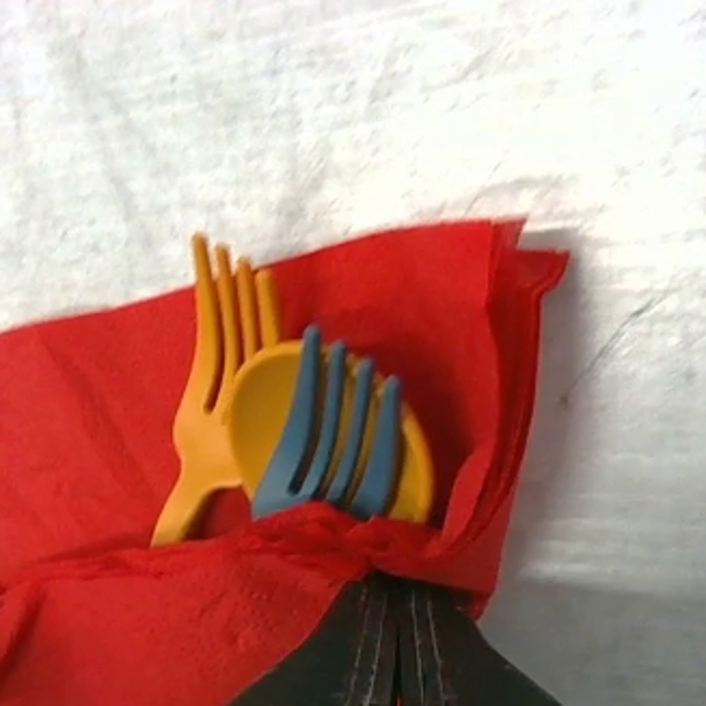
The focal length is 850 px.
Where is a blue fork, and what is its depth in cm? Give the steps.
Location: (307, 471)
Edges: (285, 422), (399, 457)
Apparent size = sqrt((399 - 285)^2 + (457 - 422)^2) = 119 px
True size ≈ 2.0 cm
Distance from the camera = focal length * true size / apparent size = 850 * 2.0 / 119 = 14.3 cm
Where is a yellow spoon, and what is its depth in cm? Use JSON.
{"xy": [264, 385], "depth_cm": 14.4}
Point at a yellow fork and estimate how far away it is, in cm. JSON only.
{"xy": [236, 303], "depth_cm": 14.8}
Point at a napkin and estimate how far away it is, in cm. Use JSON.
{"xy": [14, 465], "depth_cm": 19.4}
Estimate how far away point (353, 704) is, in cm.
8.6
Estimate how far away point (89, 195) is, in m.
0.173
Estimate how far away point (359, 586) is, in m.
0.131
